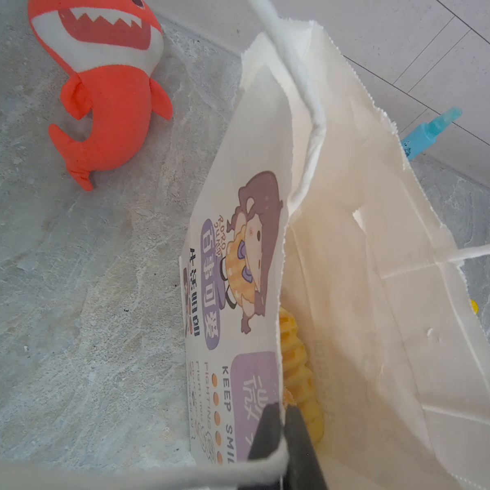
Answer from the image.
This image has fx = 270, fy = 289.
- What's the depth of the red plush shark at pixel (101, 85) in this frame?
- 28.7 centimeters
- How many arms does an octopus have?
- Eight
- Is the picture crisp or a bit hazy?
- A bit hazy and soft
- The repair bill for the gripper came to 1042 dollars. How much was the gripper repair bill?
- 1042 dollars
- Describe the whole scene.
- An open white paper bag with a cartoon girl and Chinese writing on it sits on a grey, stone-patterned surface, with a yellow ridged item inside. A red plush toy with a wide toothy mouth lies to the left of the bag. A light blue object is partly visible behind the bag on the right, and dark gripper fingers show at the bottom edge.
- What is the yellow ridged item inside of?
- The open paper bag
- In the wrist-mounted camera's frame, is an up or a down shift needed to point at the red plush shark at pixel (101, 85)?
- Up
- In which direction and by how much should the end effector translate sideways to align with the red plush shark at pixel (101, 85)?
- Left 18.2 centimeters
